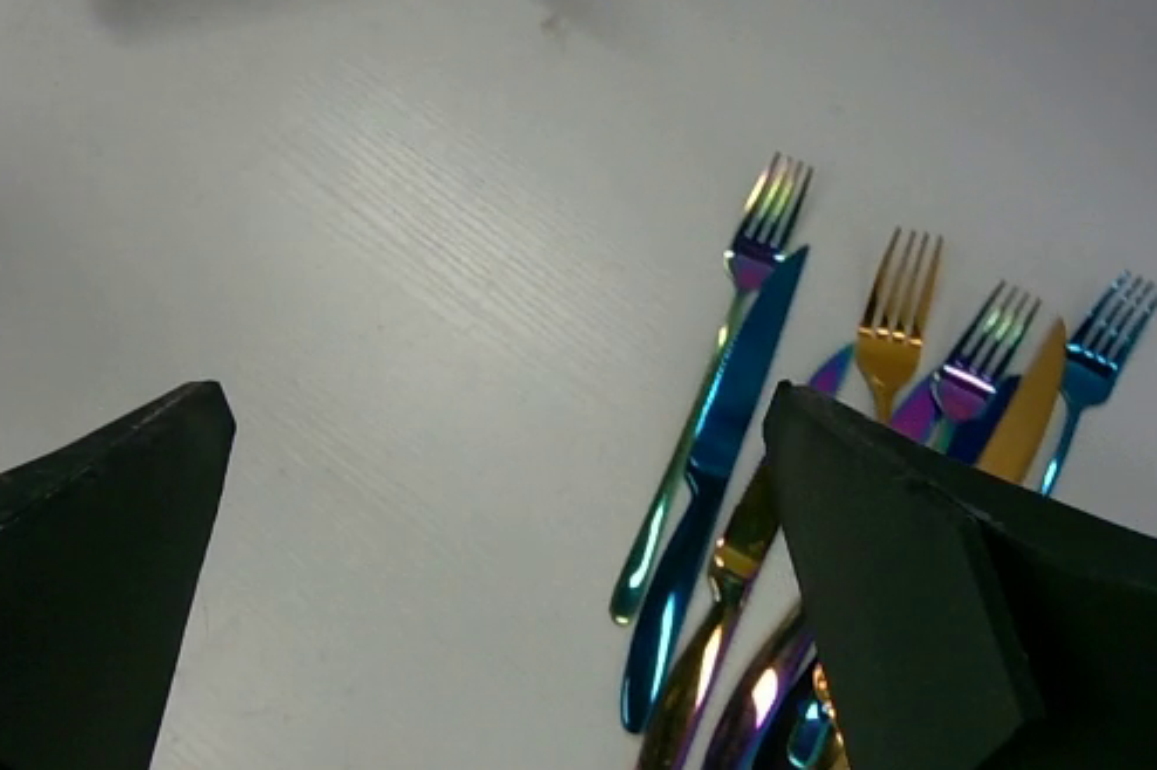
Prompt: If you tore the picture into two strips with a vertical tear separating the blue fork at 1104,338 from the gold fork at 891,335, which strip would the gold fork at 891,335 be on, the right or left strip?
Response: left

Prompt: If the camera image is displayed rotated a half-turn, which side, right or left, would the blue fork at 1104,338 be on relative to the gold fork at 891,335?
Response: left

